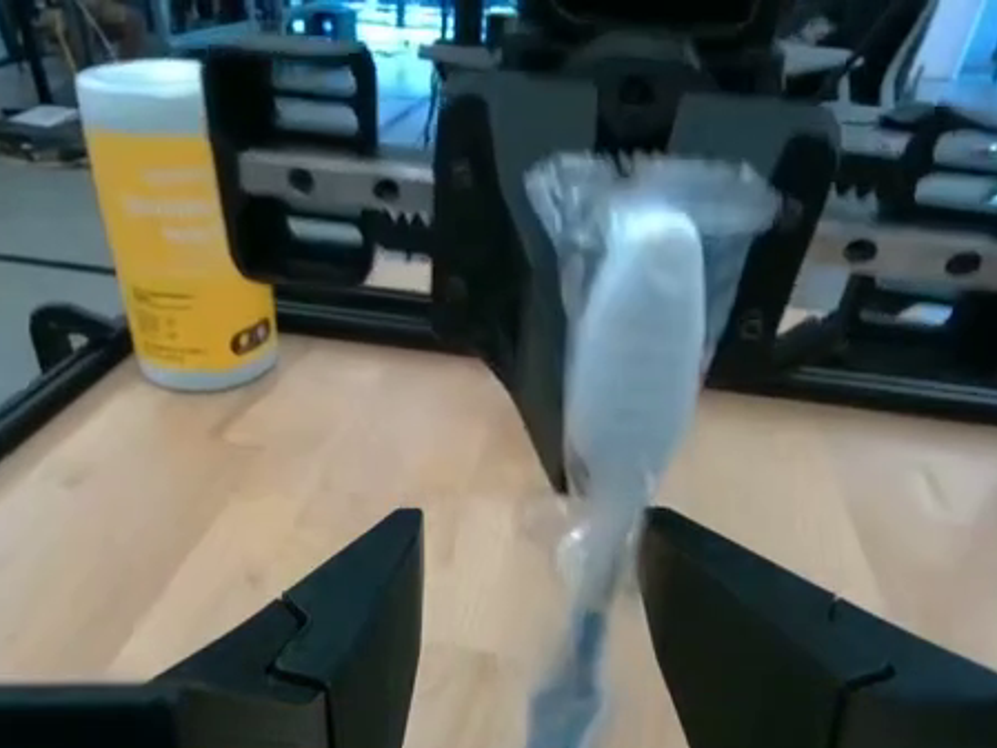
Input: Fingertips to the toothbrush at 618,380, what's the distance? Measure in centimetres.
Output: 3.1 cm.
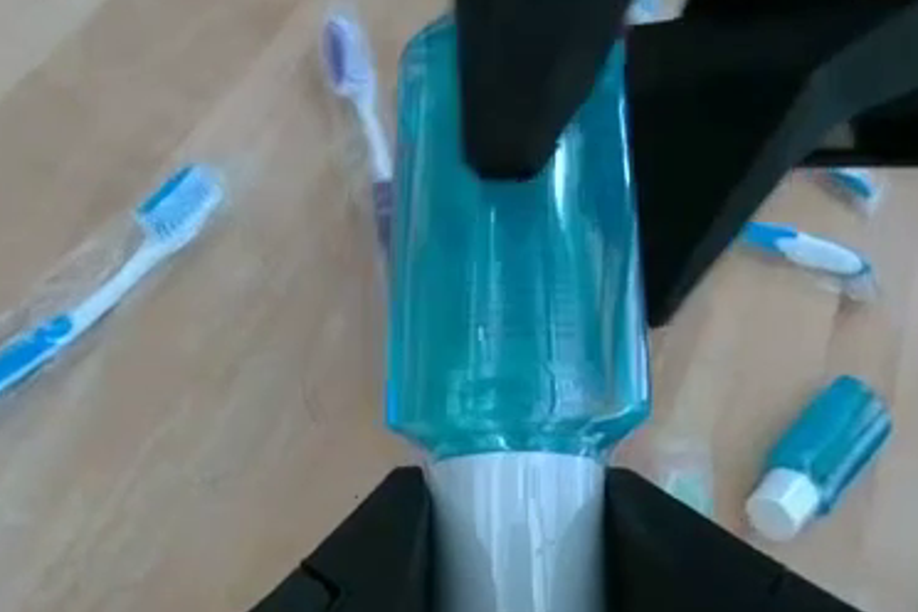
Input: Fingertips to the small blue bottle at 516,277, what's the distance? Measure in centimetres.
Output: 3.1 cm.
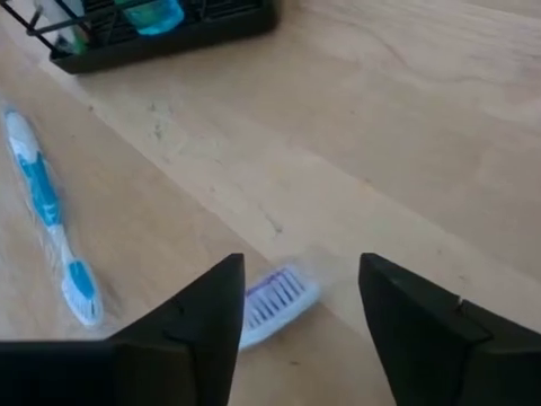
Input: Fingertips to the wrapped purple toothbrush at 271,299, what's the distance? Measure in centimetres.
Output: 2.9 cm.
